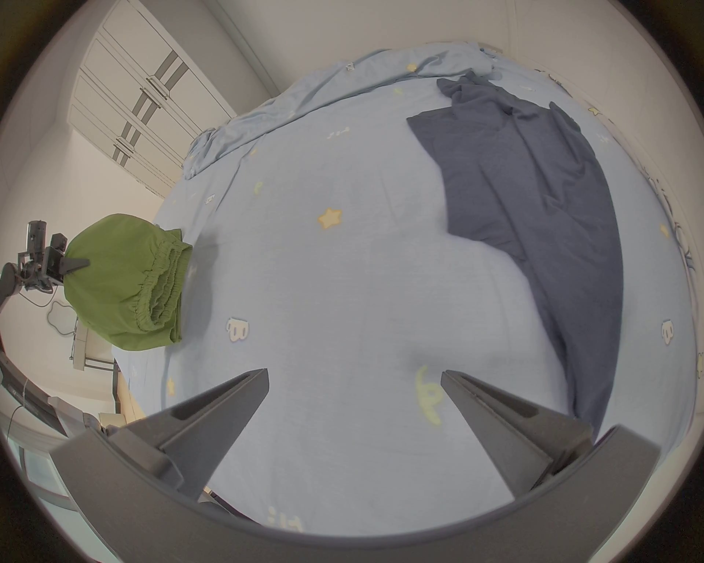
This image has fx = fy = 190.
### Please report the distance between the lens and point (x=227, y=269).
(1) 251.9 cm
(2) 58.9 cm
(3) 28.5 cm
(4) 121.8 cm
(3) 28.5 cm

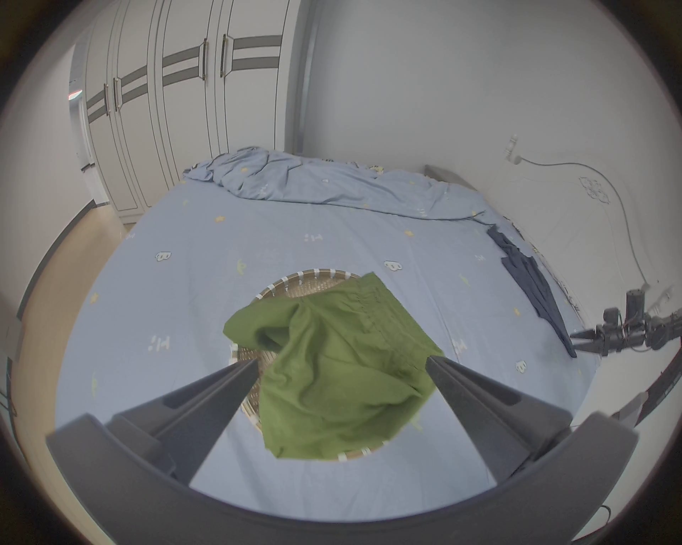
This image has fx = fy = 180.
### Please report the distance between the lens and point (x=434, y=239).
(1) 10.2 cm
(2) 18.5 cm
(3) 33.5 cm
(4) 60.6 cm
(4) 60.6 cm

